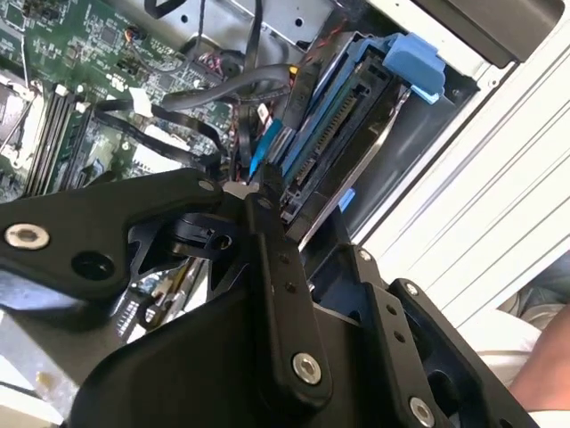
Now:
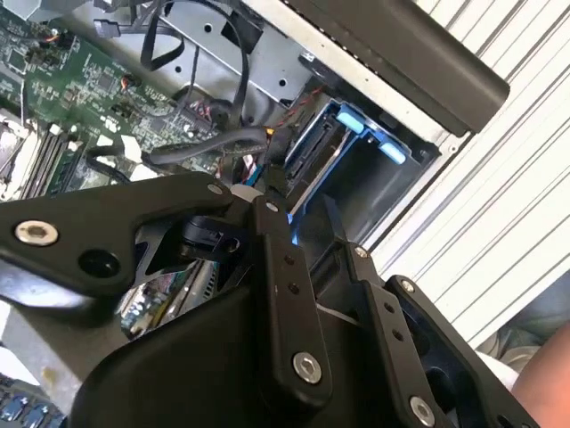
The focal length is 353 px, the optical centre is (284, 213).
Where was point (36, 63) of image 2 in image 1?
[35, 18]
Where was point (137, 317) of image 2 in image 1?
[157, 282]
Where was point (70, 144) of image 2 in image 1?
[78, 105]
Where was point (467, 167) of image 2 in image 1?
[495, 115]
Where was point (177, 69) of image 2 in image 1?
[183, 18]
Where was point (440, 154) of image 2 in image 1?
[478, 90]
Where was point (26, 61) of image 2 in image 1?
[24, 15]
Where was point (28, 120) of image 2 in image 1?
[32, 82]
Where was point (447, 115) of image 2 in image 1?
[489, 42]
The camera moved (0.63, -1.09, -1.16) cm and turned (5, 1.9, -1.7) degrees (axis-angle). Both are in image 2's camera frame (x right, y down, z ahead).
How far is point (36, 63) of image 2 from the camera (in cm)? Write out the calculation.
Match in image 1: (35, 18)
Lens distortion: small
Without the rotation = (35, 18) rotated by (-5, -1.9, 1.7) degrees = (34, 45)
Shift in y = 45 − 63 = -18 px
Pixels from centre = 45 − 213 = -168 px
Depth = (focal length × move down − pixels from centre × move ahead) ÷ shift = (353 × (-1.09) − (-168) × (-1.16)) ÷ (-18) = (-384.77 − 194.88) ÷ (-18) = -579.65 ÷ (-18) = 32.2 cm
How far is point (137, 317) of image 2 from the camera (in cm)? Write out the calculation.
Match in image 1: (157, 282)
Lens distortion: small
Without the rotation = (157, 282) rotated by (-5, -1.9, 1.7) degrees = (138, 312)
Shift in y = 312 − 317 = -5 px, too small to triangulate
Depth by eye ≈ 41.4 cm
